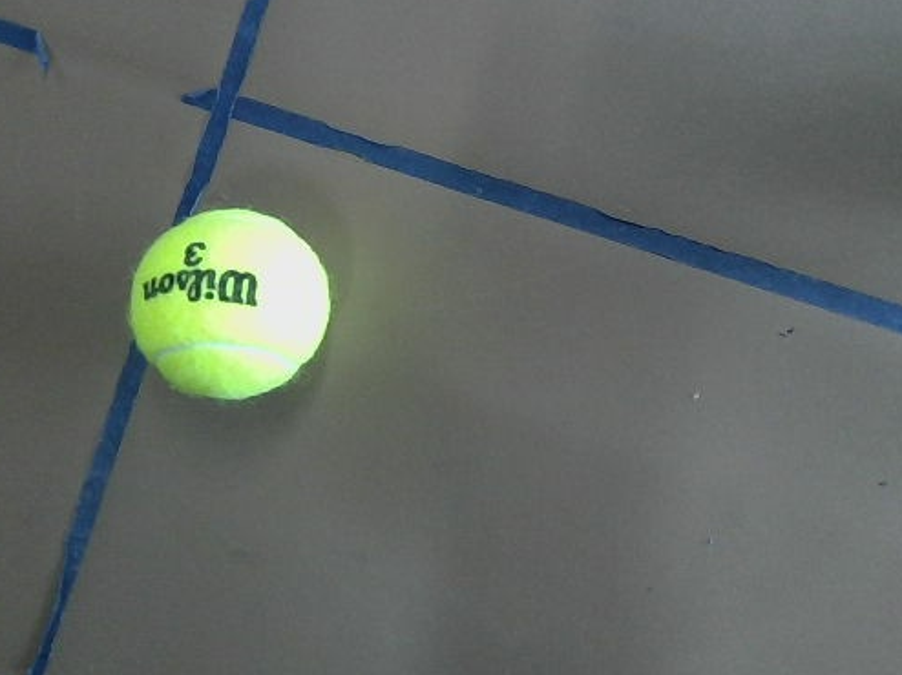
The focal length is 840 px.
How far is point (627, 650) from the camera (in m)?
0.323
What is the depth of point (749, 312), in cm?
32.3
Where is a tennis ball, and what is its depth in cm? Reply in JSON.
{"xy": [229, 296], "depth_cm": 28.3}
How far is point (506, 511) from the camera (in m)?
0.330
